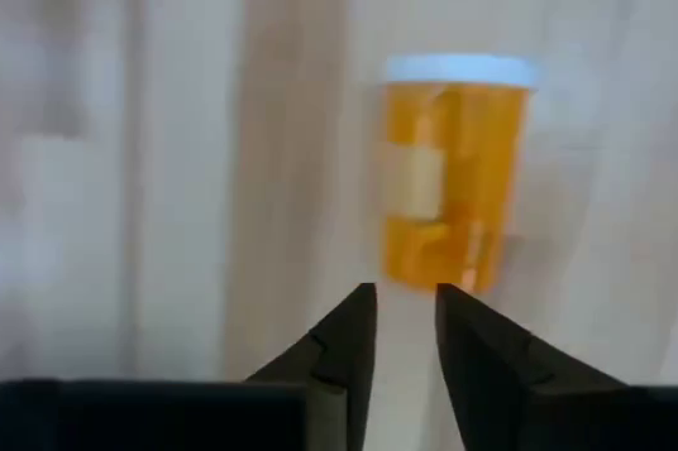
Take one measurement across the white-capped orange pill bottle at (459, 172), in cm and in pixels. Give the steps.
Physical size: about 4.9 cm
Edge pixels: (376, 158), (512, 181)
Apparent size = sqrt((512 - 376)^2 + (181 - 158)^2) = 138 px
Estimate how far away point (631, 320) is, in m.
0.15
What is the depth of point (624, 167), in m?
0.14
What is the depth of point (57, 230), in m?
0.17
